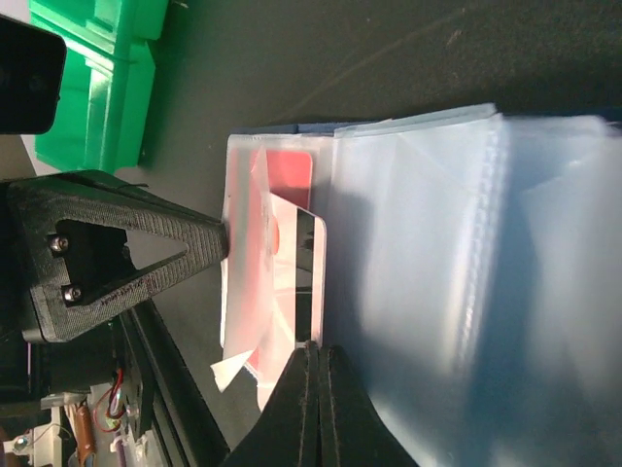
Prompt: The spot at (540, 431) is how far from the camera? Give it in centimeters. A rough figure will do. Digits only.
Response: 7

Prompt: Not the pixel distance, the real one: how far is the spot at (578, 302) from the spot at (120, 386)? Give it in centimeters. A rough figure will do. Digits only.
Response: 38

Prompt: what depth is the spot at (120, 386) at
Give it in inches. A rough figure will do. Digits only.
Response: 14

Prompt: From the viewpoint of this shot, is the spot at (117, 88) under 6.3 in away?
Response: No.

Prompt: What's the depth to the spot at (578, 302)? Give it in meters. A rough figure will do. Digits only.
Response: 0.06

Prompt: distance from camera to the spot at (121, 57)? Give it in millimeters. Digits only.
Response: 252

